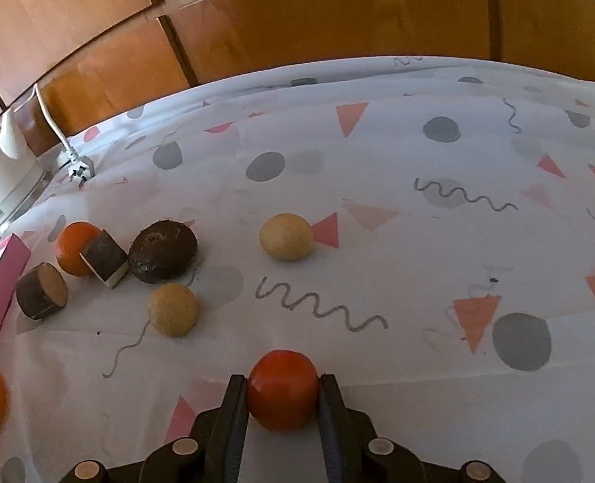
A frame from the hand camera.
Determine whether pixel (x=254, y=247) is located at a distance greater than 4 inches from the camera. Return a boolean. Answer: True
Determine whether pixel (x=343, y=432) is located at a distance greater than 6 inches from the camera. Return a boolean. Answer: False
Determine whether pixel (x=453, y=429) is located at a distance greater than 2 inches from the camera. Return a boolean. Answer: True
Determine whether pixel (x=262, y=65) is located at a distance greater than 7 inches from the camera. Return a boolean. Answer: True
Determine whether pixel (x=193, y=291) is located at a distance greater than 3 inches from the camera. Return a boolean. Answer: True
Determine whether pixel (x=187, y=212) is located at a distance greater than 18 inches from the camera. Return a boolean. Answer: False
